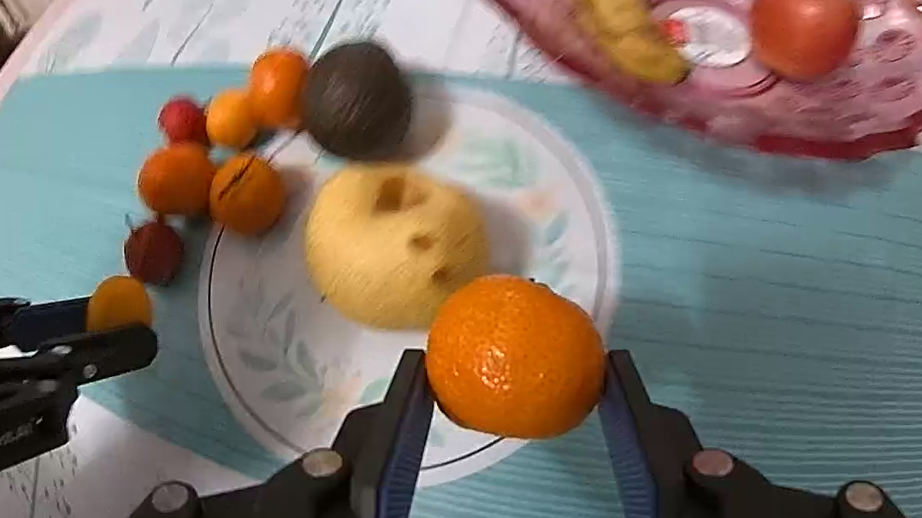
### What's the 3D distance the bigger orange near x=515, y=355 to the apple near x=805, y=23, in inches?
Going straight from the bigger orange near x=515, y=355 to the apple near x=805, y=23 covers 9 inches.

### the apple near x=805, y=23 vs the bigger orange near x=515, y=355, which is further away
Of the apple near x=805, y=23 and the bigger orange near x=515, y=355, the one farther from the camera is the apple.

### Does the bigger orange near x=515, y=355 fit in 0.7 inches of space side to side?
No

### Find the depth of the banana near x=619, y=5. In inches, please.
Seen from the camera, the banana near x=619, y=5 lies at a depth of 10 inches.

